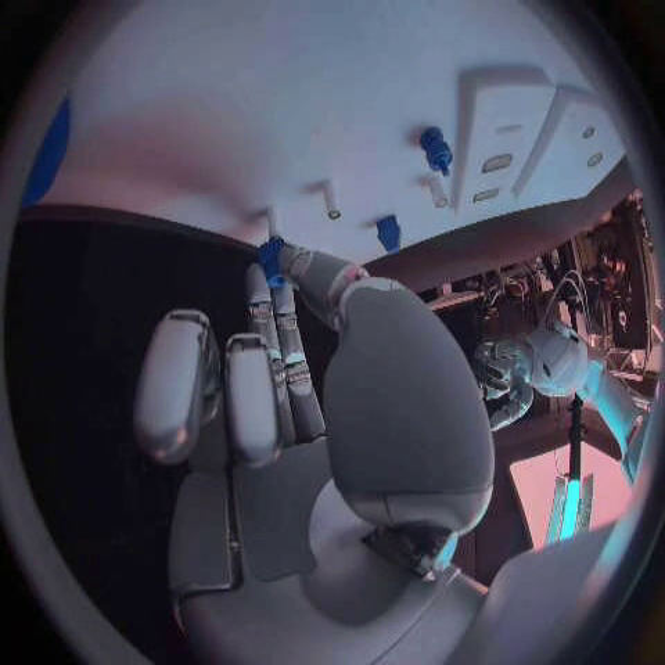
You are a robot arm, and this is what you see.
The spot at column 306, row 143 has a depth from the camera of 3 inches.
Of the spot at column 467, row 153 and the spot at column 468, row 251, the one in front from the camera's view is the spot at column 467, row 153.
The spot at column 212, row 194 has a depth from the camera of 3 inches.
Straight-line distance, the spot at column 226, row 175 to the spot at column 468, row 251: 14 inches.
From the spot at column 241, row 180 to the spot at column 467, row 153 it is 5 inches.
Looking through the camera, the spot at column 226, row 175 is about 3 inches away.
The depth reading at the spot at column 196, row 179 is 3 inches.
